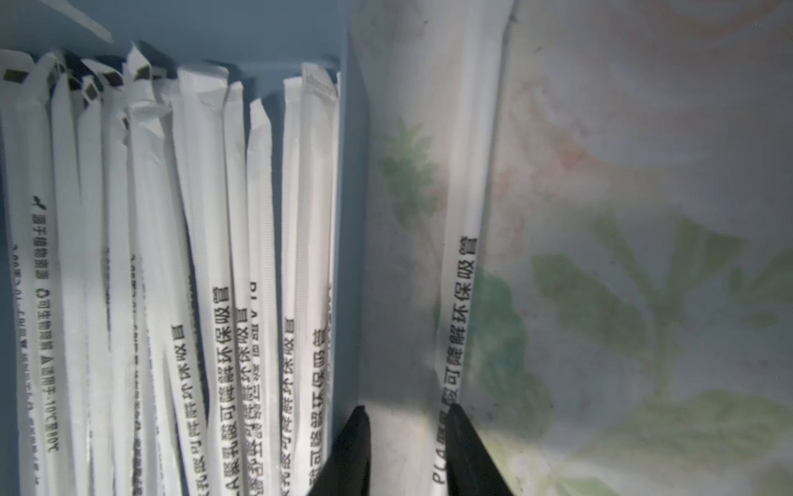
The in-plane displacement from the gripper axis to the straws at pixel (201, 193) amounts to 7.8 cm left and 5.9 cm up.
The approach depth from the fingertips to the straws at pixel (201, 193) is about 4.5 cm.
